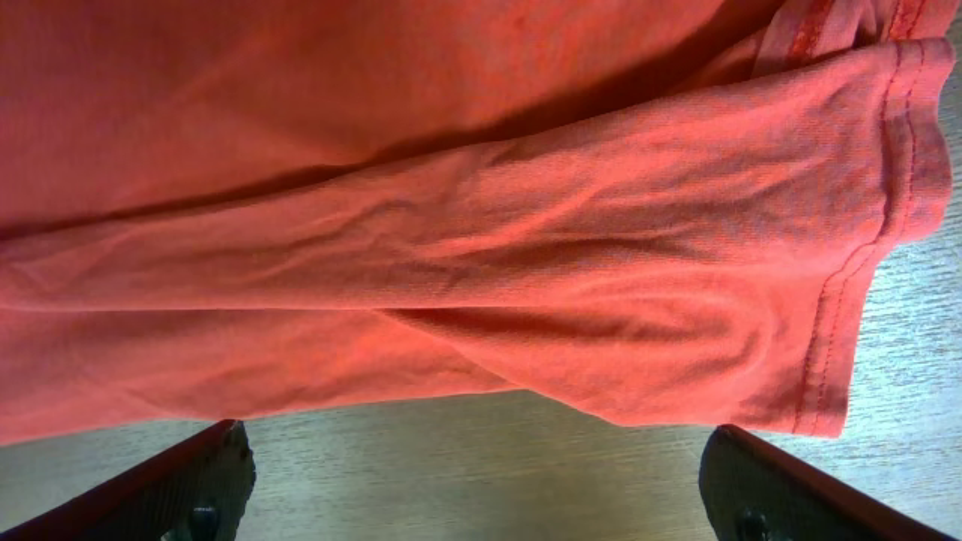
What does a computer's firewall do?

Filters network traffic.

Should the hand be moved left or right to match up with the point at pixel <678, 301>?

right

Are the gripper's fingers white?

No, they're black.

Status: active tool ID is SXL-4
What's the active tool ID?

The active tool ID is SXL-4.

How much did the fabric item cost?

The photo can't tell me that.

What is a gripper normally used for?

It's used for grasping and holding objects.

